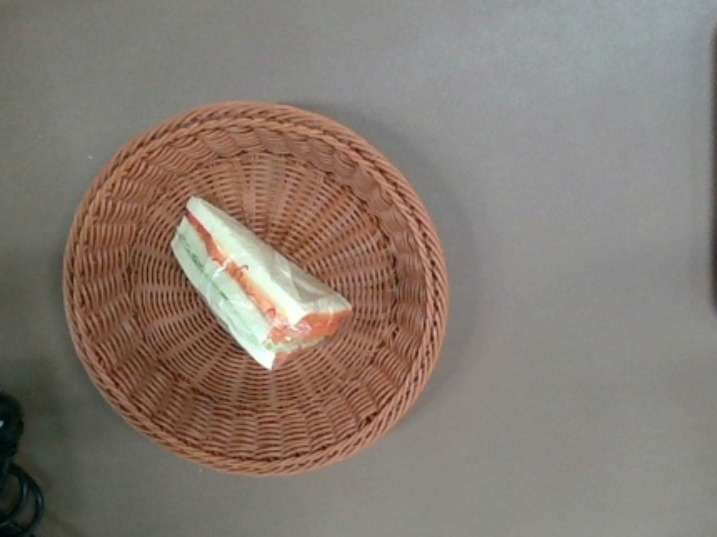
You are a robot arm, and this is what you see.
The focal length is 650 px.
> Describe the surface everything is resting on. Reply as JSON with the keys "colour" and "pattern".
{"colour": "grey-brown", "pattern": "plain"}
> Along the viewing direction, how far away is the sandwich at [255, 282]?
438 millimeters
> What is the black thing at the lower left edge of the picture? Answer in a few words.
A coiled black cable
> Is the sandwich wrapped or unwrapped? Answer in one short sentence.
The sandwich is wrapped in clear plastic.
